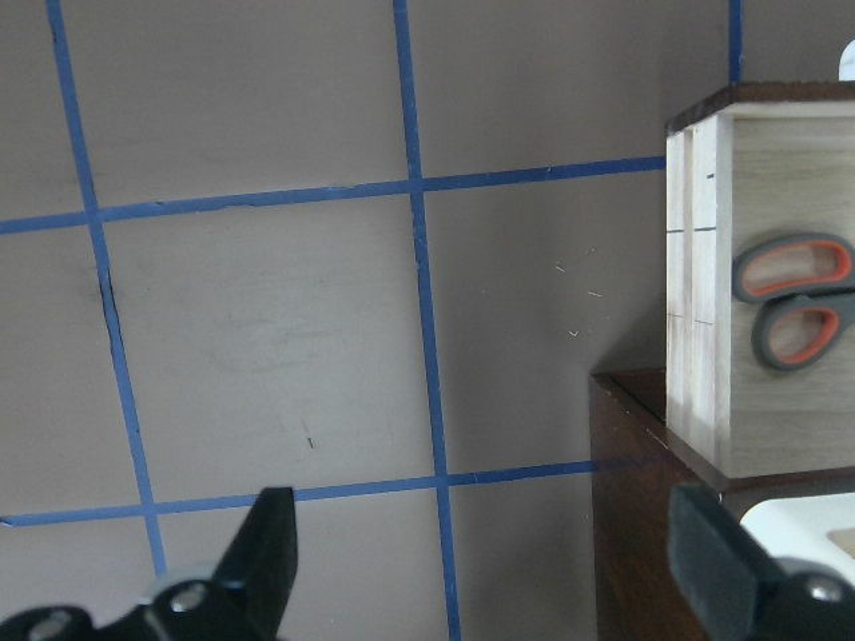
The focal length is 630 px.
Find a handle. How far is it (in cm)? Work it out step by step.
Location: (799, 263)
Edge pixels: (788, 235), (797, 293)
Span in the image = √((797 - 788)² + (293 - 235)²) = 59 px
Real span ≈ 3.3 cm
Distance from the camera = focal length × real span / span in the image = 630 × 3.3 / 59 = 35.2 cm
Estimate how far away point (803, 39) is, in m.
0.450
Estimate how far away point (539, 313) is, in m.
0.481
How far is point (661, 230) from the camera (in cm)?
47.2
